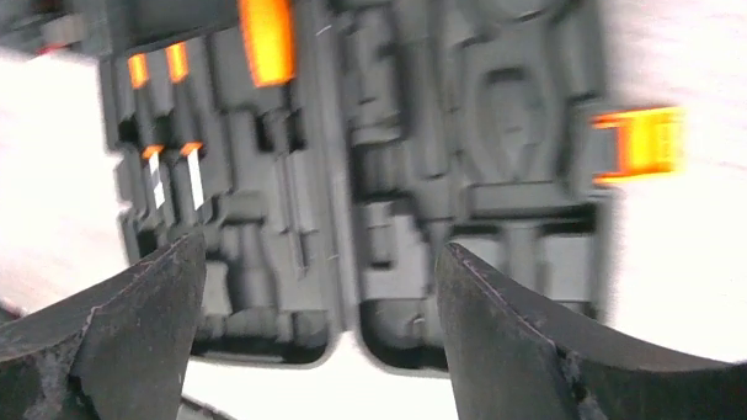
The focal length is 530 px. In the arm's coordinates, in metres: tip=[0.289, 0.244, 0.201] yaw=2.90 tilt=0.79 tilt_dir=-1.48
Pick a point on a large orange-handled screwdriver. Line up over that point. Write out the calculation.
Large orange-handled screwdriver: pixel (266, 21)
Spot straight below the gripper: (416, 177)
Error right in the picture ≈ -0.083 m
Error up in the picture ≈ 0.089 m
Picture right, in the arm's axes = (cos(yaw), sin(yaw)) = (cos(2.90), sin(2.90)) = (-0.971, 0.239)
Picture up, in the arm's axes = (-sin(yaw), cos(yaw)) = (-0.239, -0.971)
Move = error right * picture right + error up * picture up = -0.083 * (-0.971, 0.239) + 0.089 * (-0.239, -0.971) = (0.059, -0.106) m
New position = tip + move = (0.289, 0.244) + (0.059, -0.106) = (0.348, 0.138) m
Distance to move = sqrt(0.059^2 + (-0.106)^2) = 0.121 m
Lined up before moving (within 0.02 m)? 0.121 >= 0.02, so no
